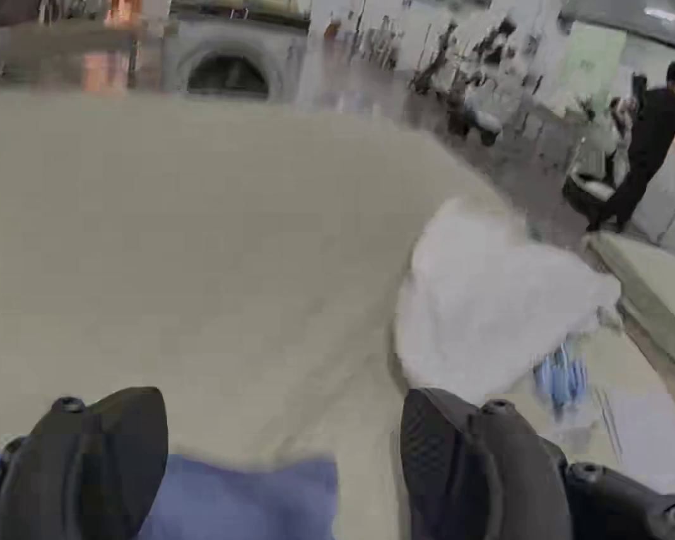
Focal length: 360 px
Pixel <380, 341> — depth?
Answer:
13.3 inches
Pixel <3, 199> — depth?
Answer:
12.6 inches
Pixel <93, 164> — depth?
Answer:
16.9 inches
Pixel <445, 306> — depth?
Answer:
14.1 inches
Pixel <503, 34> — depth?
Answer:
130.4 inches
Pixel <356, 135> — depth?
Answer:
32.0 inches
